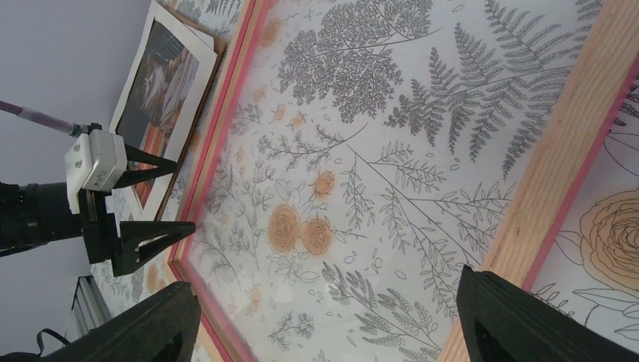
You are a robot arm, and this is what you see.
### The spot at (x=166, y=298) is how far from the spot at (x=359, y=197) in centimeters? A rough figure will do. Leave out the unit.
15

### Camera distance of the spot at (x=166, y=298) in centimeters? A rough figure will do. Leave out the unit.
8

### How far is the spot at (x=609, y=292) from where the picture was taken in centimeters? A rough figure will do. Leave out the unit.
13

